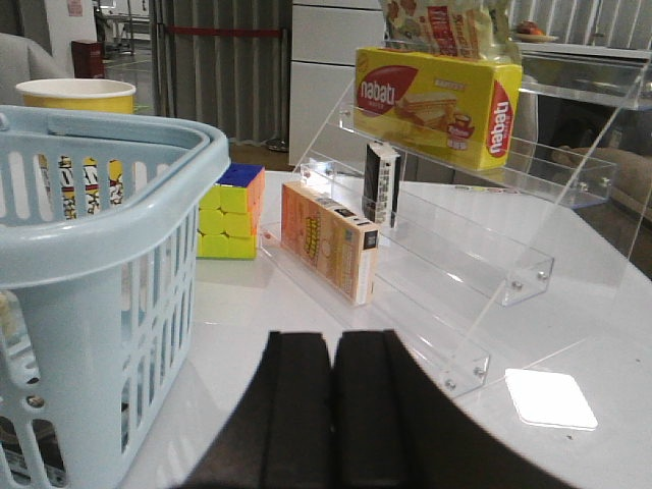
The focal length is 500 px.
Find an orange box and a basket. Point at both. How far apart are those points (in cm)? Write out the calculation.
Orange box: at (446, 107), depth ≈ 46.5 cm
Basket: at (96, 285), depth ≈ 21.2 cm
Offset across the image ≈ 25.1 cm
Depth offset = 46.5 - 21.2 = 25.3 cm
Total distance = √(offset across the image² + depth offset²) = √(25.1² + 25.3²) = 35.6 cm
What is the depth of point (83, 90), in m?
0.584
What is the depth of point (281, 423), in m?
0.082
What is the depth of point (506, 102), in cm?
43.4
